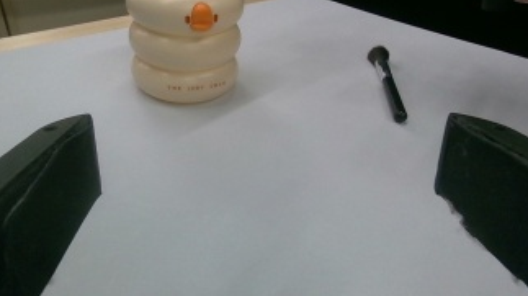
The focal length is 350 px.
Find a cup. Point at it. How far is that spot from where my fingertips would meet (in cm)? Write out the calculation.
Where the fingertips would meet: pixel (263, 123), depth ≈ 11.2 cm
Cup: pixel (185, 15), depth ≈ 27.2 cm
Ahead = object depth - fingertip depth = 27.2 - 11.2 = 16.0 cm
Right of the fingertips ≈ -4.5 cm
Down from the fingertips ≈ -7.4 cm
Total distance = √(ahead² + right² + down²) = √(16.0² + (-4.5)² + (-7.4)²) = 18.2 cm
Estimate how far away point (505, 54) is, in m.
0.486
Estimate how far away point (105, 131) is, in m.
0.280
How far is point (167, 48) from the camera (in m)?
0.290
